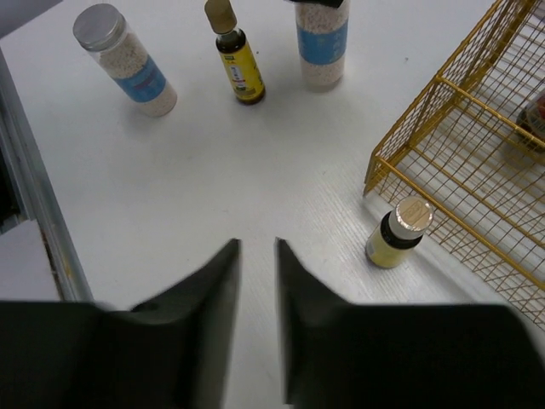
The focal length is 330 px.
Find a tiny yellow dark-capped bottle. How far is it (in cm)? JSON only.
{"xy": [232, 43], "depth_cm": 37.8}
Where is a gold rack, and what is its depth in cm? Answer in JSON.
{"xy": [456, 151], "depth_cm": 40.4}
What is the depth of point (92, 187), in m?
0.49
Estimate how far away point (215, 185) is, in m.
0.45
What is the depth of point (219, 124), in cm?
48.0
